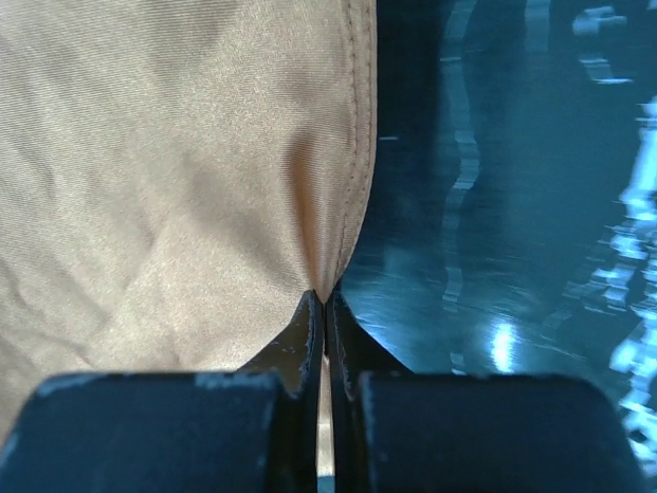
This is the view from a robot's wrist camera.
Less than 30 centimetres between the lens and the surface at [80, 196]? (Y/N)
Y
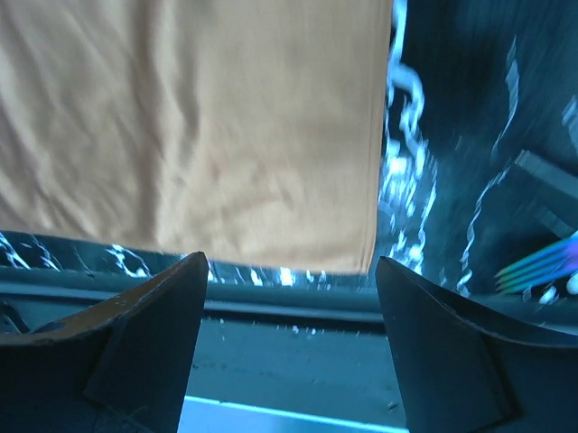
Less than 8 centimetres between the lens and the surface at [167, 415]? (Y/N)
N
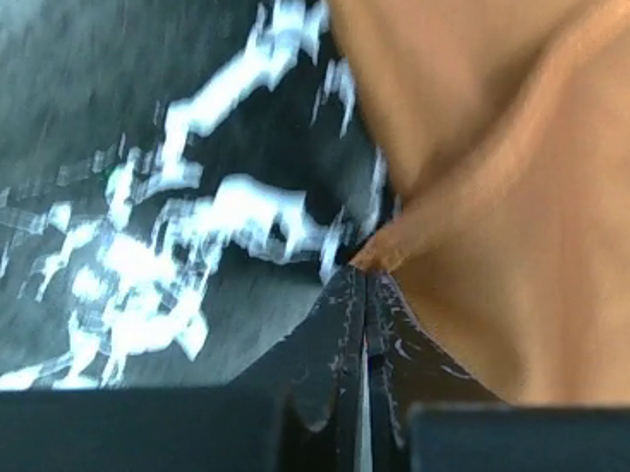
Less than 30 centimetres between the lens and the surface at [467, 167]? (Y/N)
Y
